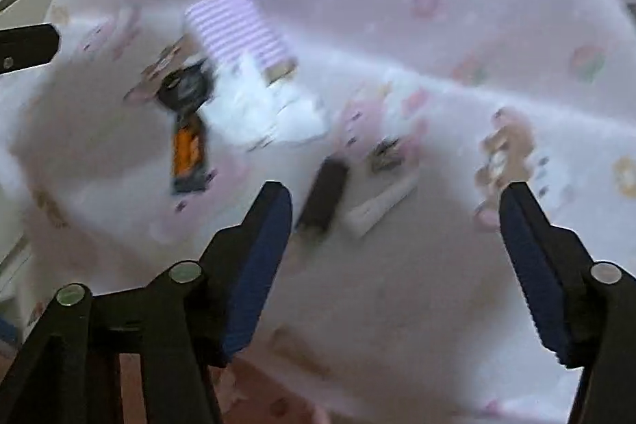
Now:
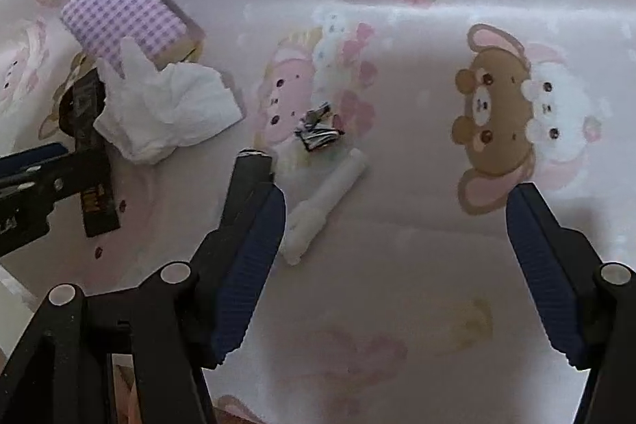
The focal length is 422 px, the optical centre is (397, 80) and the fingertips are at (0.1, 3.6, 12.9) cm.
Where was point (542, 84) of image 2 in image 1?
[541, 158]
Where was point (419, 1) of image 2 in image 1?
[467, 83]
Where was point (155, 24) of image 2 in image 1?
[267, 46]
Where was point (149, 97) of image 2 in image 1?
[258, 101]
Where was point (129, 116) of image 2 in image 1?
[238, 110]
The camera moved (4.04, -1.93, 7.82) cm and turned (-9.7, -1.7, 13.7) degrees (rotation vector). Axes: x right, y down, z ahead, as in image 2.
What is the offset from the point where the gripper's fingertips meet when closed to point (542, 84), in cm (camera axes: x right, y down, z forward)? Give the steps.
In image 1: (541, 158)
Lens distortion: too large to triangulate
Depth by eye ≈ 18.8 cm
Right of the camera ≈ 6.8 cm
Down from the camera ≈ 0.2 cm
From the fingertips = (right, down, depth) − fingertips = (6.8, 0.2, 18.8) − (0.1, 3.6, 12.9) = (6.7, -3.4, 5.9) cm
Is that point where the fingertips would close? no
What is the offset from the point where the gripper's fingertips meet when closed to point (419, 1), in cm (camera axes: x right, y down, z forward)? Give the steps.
In image 1: (467, 83)
Lens distortion: small
Corrected for the turn = (467, 83) rotated by (9.7, 1.7, -13.7) degrees = (471, -7)
Parallax in x = 471 − 419 = 52 px
Pixels from centre = 471 − 397 = 74 px
Depth = (focal length × move right − pixels from centre × move ahead) / parallax = (422 × 4.04 − 74 × 7.82) / 52 = (1704.88 − 578.68) / 52 = 1126.2 / 52 = 21.7 cm
Right of the camera = (x − centre x) × depth / focal length = (419 − 397) × 21.7 / 422 = 1.1 cm
Down from the camera = (y − centre y) × depth / focal length = (1 − 80) × 21.7 / 422 = -4.1 cm
From the fingertips = (right, down, depth) − fingertips = (1.1, -4.1, 21.7) − (0.1, 3.6, 12.9) = (1.0, -7.7, 8.8) cm
Is that point where the fingertips would close? no
